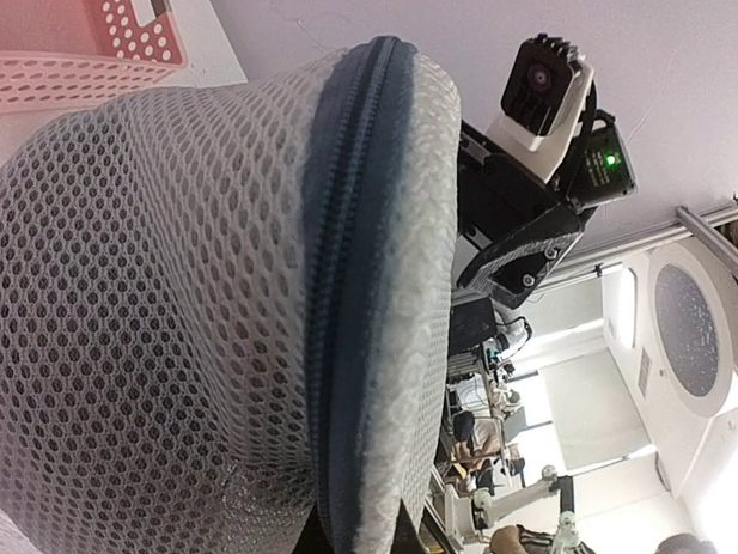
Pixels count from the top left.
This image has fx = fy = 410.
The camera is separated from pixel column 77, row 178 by 3 inches.
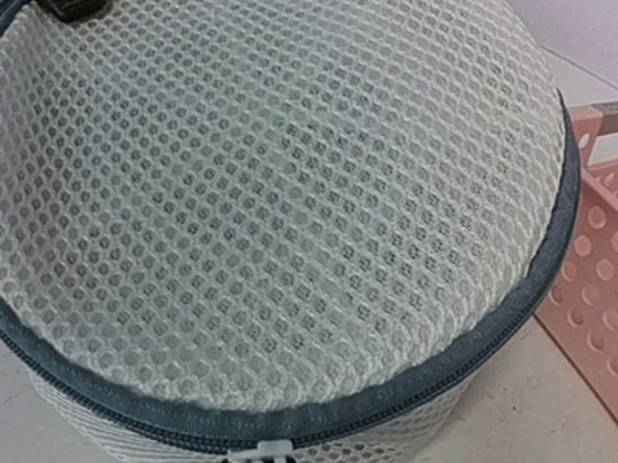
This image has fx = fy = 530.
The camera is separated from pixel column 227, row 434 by 3 inches.
